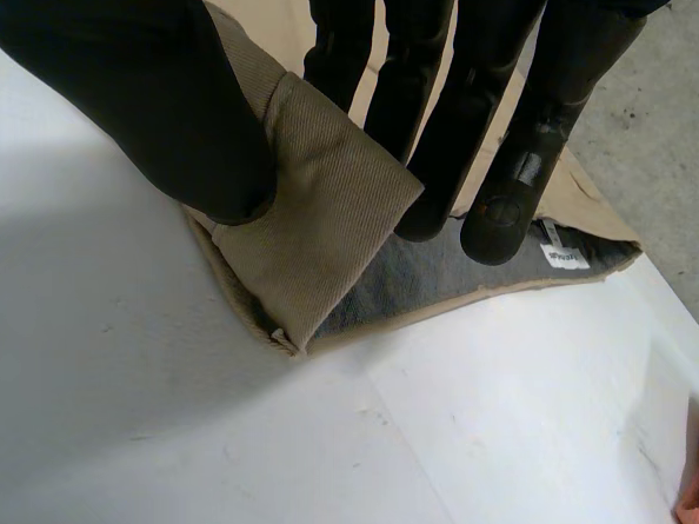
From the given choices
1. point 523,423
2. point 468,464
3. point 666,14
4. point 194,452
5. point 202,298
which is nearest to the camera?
point 194,452

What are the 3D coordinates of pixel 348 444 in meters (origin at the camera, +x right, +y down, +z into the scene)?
(0.000, 0.050, 0.129)

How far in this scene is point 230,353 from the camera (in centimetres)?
11.9

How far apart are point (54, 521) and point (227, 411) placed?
1.52 inches

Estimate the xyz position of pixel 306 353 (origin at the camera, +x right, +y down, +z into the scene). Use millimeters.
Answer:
(-12, 26, 135)

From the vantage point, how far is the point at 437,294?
0.635ft

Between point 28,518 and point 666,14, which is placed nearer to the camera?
point 28,518

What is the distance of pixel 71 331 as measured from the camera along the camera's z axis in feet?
0.321

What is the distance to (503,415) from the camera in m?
0.183

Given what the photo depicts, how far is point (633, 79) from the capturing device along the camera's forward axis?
0.535 meters

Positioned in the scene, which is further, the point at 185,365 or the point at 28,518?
the point at 185,365

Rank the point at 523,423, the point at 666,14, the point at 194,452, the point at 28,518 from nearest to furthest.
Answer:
the point at 28,518 → the point at 194,452 → the point at 523,423 → the point at 666,14

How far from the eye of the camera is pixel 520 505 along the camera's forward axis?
0.534 ft

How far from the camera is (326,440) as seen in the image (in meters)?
0.125

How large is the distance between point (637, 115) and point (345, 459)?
58.2cm

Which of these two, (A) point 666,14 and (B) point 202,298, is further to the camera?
(A) point 666,14

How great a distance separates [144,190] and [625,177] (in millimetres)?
591

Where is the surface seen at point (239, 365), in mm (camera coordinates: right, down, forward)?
(-28, 27, 119)

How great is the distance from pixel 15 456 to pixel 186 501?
0.033 m

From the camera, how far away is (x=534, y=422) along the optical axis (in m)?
0.196

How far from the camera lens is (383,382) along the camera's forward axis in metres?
0.150

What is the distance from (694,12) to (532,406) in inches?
20.83

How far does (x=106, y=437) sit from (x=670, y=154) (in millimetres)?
626
